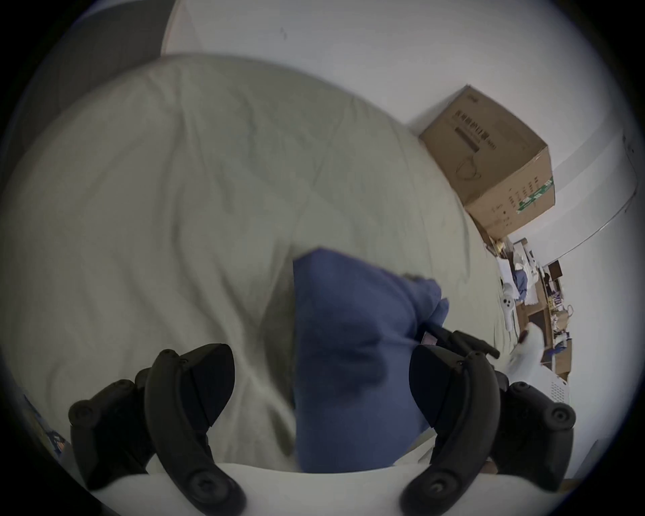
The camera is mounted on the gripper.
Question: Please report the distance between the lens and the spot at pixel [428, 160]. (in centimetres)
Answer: 66.1 centimetres

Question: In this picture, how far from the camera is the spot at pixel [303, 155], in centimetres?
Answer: 25.0 centimetres

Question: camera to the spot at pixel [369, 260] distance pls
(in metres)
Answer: 0.216 metres

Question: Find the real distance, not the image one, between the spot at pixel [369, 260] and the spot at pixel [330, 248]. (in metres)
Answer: 0.051 metres

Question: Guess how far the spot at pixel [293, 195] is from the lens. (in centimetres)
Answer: 20.4 centimetres

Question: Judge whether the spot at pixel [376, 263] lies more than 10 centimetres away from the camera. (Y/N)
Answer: Y

